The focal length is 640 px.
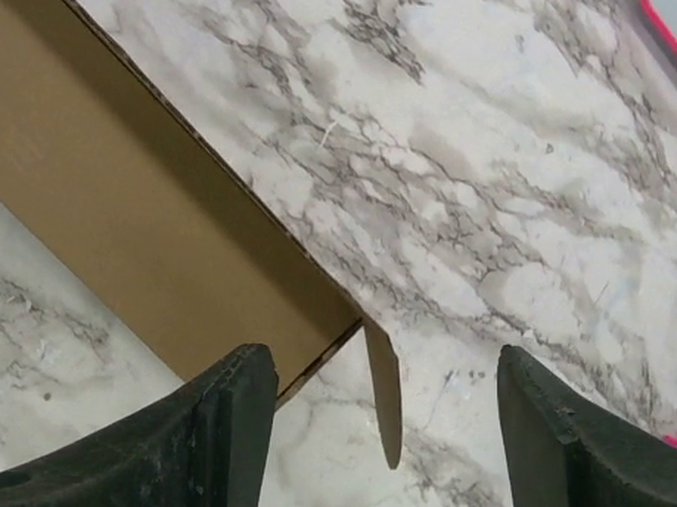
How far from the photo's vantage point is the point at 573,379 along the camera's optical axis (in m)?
0.436

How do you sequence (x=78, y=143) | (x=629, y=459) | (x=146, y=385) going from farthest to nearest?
(x=146, y=385)
(x=78, y=143)
(x=629, y=459)

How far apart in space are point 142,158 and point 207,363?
7.3 cm

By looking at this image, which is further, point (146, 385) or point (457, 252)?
point (457, 252)

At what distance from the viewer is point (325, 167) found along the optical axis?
0.423 metres

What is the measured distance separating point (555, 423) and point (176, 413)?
0.057m

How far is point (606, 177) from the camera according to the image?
455mm

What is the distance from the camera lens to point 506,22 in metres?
0.454

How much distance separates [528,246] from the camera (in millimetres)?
440

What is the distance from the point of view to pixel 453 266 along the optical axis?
16.94 inches

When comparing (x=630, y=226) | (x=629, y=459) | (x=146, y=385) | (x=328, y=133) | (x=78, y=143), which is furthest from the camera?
(x=630, y=226)

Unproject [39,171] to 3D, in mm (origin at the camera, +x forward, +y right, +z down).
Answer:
(222, -97, -27)

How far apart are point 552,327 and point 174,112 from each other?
31.2 cm

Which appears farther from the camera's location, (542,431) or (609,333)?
(609,333)

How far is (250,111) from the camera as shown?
0.419m

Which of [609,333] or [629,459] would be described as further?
[609,333]

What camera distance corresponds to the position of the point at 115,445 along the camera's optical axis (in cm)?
9.0

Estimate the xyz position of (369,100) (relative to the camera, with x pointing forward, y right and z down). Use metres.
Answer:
(0.432, 0.022, -0.102)

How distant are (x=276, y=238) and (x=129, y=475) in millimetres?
154

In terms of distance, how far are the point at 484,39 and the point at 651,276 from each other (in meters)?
0.212

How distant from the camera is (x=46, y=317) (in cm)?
38.9

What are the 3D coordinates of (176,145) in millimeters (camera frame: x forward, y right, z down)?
(224, -54, -36)

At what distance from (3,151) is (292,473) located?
26.1 cm
